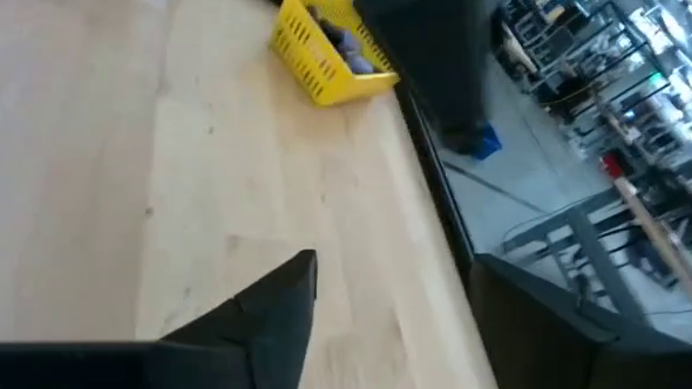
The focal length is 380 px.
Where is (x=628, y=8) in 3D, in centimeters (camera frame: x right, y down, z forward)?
(315.3, -207.8, 411.9)

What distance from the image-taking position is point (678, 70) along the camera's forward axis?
3911 mm

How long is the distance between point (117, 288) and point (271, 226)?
10.2 centimetres

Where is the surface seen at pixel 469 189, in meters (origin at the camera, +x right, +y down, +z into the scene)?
(0.908, -0.038, 2.739)

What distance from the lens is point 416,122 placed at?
1.604 feet

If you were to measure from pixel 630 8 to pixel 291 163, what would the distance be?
5382 mm

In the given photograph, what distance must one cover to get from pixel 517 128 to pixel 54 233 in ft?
16.008

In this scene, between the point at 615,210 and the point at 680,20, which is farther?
the point at 680,20

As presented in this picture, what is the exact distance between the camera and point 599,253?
219.2cm

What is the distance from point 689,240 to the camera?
228.7 centimetres

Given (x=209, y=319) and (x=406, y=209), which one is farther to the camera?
(x=406, y=209)

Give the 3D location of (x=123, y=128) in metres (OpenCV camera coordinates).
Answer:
(-0.133, -0.040, 0.227)

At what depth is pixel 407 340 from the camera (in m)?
0.290

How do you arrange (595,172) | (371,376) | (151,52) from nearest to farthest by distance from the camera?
1. (371,376)
2. (151,52)
3. (595,172)

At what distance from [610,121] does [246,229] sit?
5.323 m

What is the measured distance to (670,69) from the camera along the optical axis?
3.963m

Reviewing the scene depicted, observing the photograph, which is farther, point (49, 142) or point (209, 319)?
point (49, 142)

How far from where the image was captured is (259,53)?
1.190ft

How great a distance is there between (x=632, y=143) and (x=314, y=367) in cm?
526.4

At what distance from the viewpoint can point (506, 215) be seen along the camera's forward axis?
2930 mm

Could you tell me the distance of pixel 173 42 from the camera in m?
0.292

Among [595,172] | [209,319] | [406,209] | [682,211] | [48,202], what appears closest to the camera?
[209,319]

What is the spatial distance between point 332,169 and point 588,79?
5222 mm
